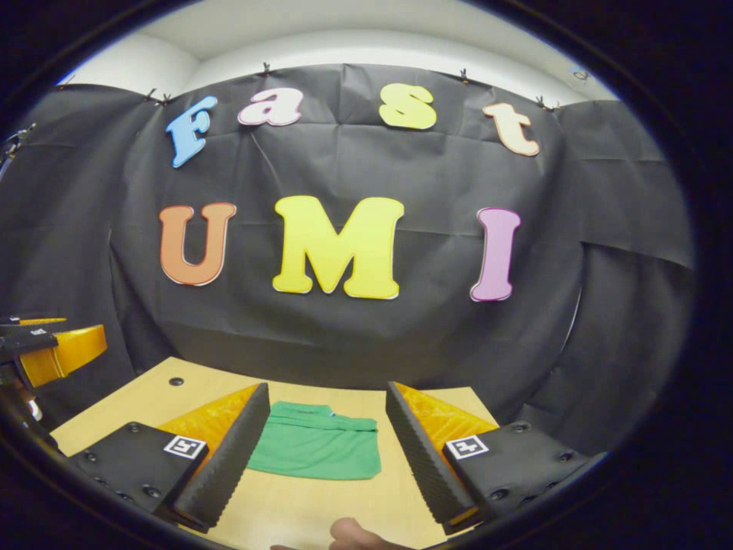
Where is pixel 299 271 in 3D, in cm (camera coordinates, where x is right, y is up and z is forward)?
(-18.5, 1.1, 66.3)

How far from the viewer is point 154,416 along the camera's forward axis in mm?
339

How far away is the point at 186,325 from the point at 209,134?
797 millimetres

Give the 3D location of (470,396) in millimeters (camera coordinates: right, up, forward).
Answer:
(373, -452, 681)

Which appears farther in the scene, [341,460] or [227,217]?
[227,217]

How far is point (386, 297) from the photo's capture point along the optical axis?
0.67m

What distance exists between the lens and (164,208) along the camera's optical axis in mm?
582

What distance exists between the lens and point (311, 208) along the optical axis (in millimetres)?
654

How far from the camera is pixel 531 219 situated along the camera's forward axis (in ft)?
2.13

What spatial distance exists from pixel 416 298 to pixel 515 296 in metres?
0.34

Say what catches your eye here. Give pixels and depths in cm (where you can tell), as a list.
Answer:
- worktop (311, 512)
- shirt (318, 451): 40.8 cm

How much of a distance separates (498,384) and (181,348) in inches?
45.42

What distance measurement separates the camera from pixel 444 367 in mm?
712

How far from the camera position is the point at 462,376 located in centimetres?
71.8

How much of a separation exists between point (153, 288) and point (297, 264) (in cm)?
51.8

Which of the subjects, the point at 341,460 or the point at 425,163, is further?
the point at 425,163

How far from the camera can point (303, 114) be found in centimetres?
63.8
